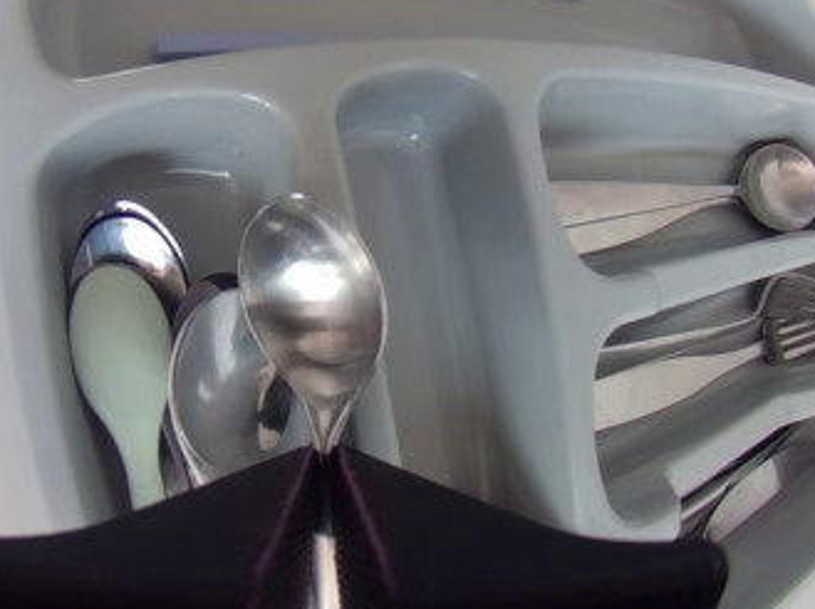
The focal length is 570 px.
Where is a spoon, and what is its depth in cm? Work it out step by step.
Position in the image: (313, 290)
Endpoints: (265, 209), (363, 386)
Span in pixels = √((363 - 265)² + (386 - 209)²) = 202 px
True span ≈ 3.8 cm
Distance from the camera = focal length · true span / span in pixels = 570 · 3.8 / 202 = 10.7 cm
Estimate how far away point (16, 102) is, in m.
0.105
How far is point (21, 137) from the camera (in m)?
0.105
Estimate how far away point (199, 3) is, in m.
0.151
